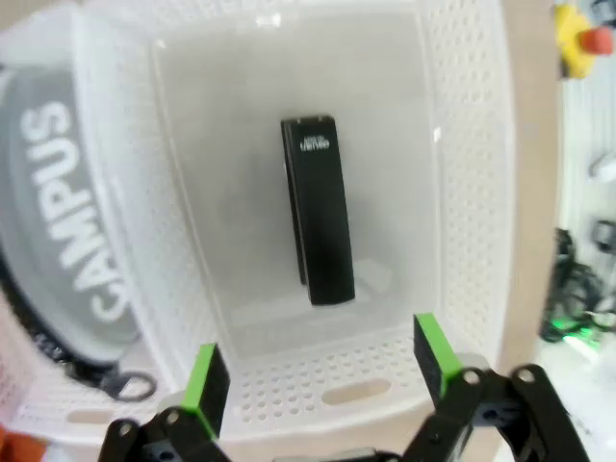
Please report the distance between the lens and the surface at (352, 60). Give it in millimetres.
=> 211
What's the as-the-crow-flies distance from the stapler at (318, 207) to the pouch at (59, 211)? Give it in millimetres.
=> 160
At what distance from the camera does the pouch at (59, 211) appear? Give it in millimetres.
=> 177
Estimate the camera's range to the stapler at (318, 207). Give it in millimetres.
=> 197
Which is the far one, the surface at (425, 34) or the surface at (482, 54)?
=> surface at (425, 34)
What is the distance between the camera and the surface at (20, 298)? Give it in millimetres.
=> 138
